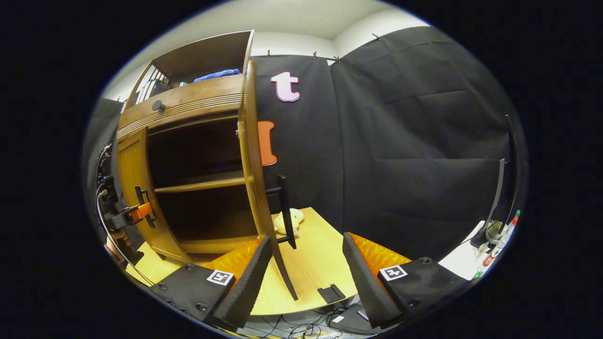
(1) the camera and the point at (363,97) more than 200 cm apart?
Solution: no
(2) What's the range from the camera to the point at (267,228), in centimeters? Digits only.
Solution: 17.9
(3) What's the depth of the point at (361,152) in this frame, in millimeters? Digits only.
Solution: 993
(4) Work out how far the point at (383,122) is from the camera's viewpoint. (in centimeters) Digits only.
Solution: 78.6
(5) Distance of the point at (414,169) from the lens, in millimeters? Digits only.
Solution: 633
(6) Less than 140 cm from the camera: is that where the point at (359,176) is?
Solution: yes
